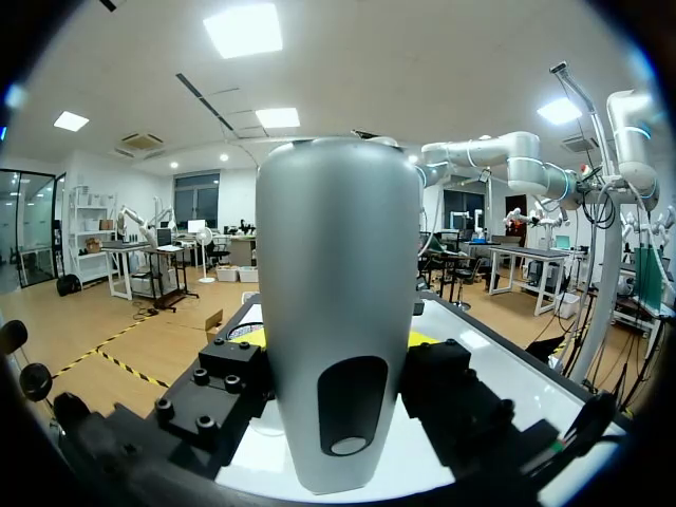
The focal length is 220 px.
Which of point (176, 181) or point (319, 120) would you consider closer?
point (319, 120)

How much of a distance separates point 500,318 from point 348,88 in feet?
10.64

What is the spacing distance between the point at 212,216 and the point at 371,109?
463.6cm

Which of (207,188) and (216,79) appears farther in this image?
(207,188)

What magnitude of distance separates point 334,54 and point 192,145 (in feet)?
10.92

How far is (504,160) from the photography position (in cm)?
52.3

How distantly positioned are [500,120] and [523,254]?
194.8 centimetres

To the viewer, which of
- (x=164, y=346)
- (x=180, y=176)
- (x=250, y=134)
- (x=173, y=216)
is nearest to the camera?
(x=164, y=346)

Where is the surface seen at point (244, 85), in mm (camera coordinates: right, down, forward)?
(-1051, -1817, 1870)

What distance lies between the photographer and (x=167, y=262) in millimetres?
2550

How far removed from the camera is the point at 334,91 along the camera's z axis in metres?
2.23

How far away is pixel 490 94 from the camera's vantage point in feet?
5.62

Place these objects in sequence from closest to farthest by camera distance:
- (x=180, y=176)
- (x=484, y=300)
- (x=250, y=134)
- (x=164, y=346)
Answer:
1. (x=164, y=346)
2. (x=484, y=300)
3. (x=250, y=134)
4. (x=180, y=176)

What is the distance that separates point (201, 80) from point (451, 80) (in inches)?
106.70

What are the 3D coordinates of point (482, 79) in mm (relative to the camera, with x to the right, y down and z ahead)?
(1542, -1782, 1498)

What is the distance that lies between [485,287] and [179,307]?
463.8 centimetres

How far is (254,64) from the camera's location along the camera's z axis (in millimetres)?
1535

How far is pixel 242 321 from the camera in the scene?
1.689 ft

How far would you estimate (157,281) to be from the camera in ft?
7.14

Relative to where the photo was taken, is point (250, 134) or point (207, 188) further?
point (207, 188)

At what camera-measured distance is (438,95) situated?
2072 millimetres

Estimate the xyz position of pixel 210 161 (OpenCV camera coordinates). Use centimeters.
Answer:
(-294.9, -197.8, 431.6)

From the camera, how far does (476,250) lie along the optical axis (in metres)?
4.03
